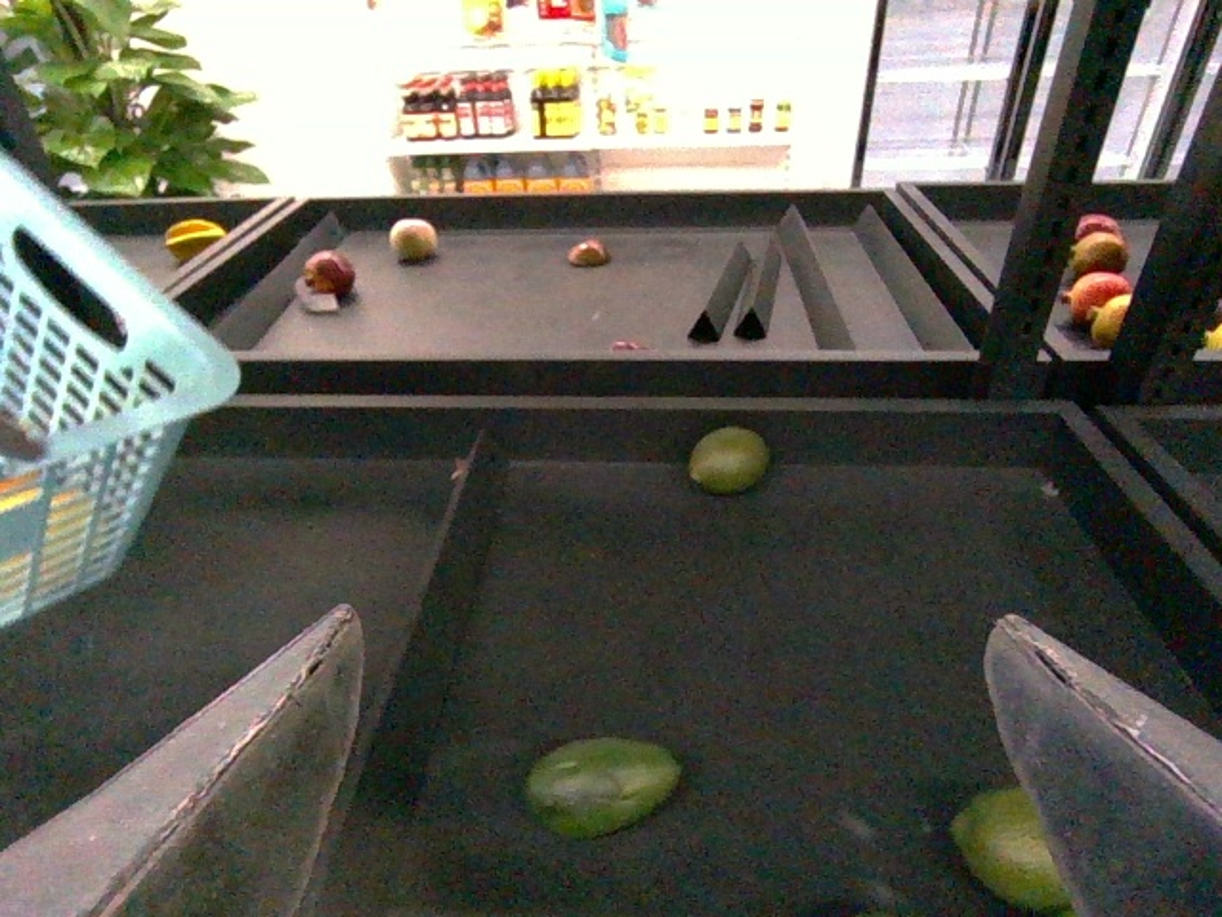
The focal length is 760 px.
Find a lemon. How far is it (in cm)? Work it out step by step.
Pixel: (732, 457)
Edges: (690, 460), (768, 460)
Size in the image = 768 − 690 = 78 px
Physical size ≈ 8.0 cm
Depth = focal length × physical size / size in the image = 760 × 8.0 / 78 = 77.9 cm
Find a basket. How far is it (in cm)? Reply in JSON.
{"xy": [107, 371], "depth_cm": 43.6}
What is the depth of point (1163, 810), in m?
0.071
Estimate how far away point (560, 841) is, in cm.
48.8
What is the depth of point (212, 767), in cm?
6.9
